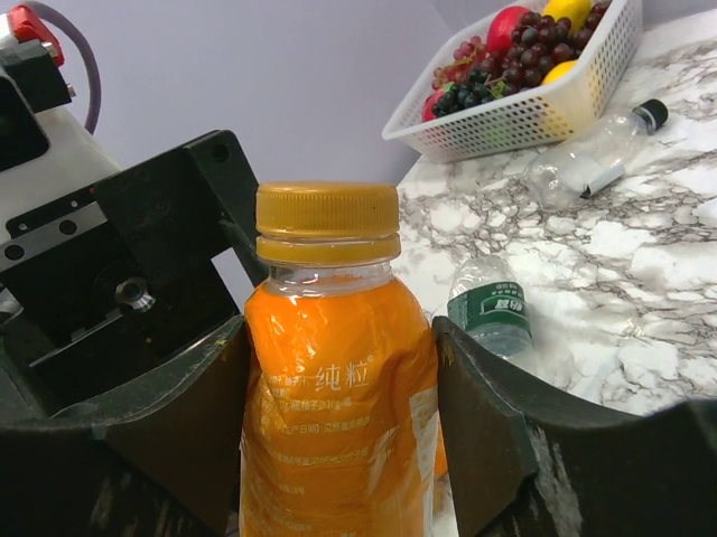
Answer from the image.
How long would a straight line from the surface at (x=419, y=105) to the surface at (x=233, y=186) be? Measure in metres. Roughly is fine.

0.63 metres

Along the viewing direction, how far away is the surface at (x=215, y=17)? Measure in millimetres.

660 millimetres

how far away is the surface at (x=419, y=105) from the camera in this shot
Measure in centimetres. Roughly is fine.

75 centimetres

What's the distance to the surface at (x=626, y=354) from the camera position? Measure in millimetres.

346 millimetres

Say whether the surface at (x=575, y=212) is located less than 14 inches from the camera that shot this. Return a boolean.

False

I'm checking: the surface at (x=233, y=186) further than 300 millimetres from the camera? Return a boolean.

False

